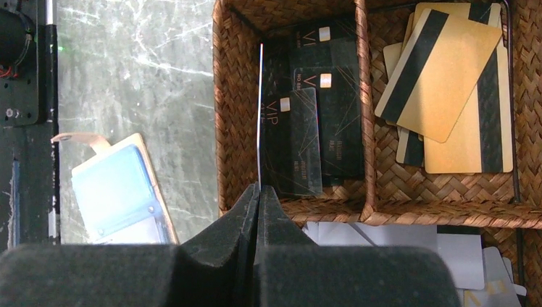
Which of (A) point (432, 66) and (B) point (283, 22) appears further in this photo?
(B) point (283, 22)

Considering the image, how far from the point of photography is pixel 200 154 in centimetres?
30.0

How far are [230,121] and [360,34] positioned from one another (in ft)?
0.328

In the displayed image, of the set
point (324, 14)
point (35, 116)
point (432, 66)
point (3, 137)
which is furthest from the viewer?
point (3, 137)

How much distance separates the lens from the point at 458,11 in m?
0.219

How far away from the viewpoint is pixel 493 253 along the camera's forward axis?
213 millimetres

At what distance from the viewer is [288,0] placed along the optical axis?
223 mm

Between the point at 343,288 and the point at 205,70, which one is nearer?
the point at 343,288

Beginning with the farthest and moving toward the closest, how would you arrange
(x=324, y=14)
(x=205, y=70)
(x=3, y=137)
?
(x=3, y=137)
(x=205, y=70)
(x=324, y=14)

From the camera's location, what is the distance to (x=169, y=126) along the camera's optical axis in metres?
0.312

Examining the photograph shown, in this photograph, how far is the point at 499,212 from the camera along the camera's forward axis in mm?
174

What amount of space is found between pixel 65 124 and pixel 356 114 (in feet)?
1.071

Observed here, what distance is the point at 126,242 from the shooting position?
1.038ft

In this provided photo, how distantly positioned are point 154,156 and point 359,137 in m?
0.201

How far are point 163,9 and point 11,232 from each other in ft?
1.065

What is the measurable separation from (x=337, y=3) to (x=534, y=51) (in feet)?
0.419

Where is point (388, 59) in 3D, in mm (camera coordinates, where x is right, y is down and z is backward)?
(90, -73, -240)

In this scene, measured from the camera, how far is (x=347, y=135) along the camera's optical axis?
0.245 m

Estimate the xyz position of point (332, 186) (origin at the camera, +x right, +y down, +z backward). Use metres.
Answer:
(0.050, 0.026, -0.254)

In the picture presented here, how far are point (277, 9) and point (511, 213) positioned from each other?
0.200 m

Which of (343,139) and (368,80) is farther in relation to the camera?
(343,139)

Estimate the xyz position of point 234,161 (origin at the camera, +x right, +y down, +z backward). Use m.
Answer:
(-0.026, 0.006, -0.221)

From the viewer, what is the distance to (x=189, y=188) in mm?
304
